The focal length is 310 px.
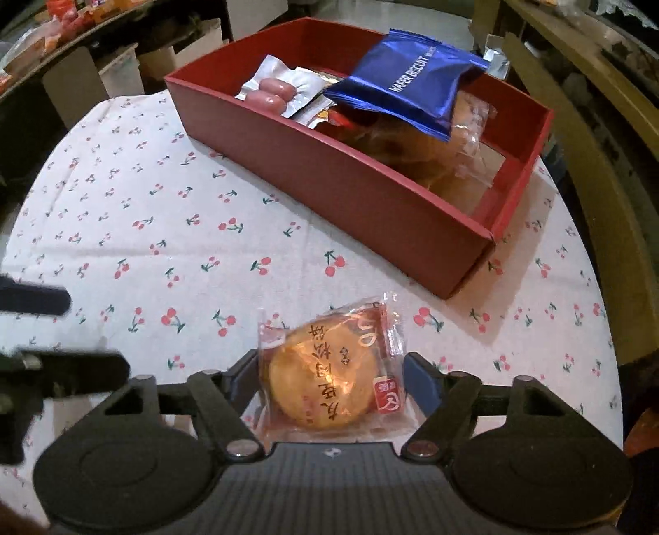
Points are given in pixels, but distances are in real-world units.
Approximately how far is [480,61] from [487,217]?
115mm

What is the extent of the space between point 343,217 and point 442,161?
0.07 metres

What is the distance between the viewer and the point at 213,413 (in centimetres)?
6.7

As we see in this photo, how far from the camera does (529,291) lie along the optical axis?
0.595ft

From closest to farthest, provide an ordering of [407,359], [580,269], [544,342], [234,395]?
[234,395], [407,359], [544,342], [580,269]

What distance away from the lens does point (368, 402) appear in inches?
4.83

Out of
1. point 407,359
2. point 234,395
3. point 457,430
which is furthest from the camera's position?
point 407,359

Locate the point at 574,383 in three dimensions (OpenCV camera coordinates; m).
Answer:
(0.165, 0.067, 0.152)

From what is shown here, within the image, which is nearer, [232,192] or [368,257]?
[368,257]

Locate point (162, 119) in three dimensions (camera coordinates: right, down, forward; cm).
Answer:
(-19.0, -18.8, 26.9)

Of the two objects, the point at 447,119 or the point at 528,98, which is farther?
the point at 528,98

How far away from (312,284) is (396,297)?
51 millimetres

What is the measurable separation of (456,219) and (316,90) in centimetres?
17.6

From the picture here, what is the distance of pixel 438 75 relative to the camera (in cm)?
14.2

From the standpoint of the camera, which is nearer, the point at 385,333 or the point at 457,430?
the point at 457,430

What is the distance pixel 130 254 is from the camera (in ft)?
0.63

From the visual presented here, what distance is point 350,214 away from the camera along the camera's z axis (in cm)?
17.7

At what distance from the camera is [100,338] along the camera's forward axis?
0.17 meters

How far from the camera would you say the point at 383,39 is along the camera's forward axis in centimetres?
16.0

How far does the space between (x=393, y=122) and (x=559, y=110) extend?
1.034 feet

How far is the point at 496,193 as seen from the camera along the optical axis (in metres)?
0.21

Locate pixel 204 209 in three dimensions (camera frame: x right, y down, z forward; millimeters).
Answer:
(-94, -57, 208)

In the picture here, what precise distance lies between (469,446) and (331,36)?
0.37 m
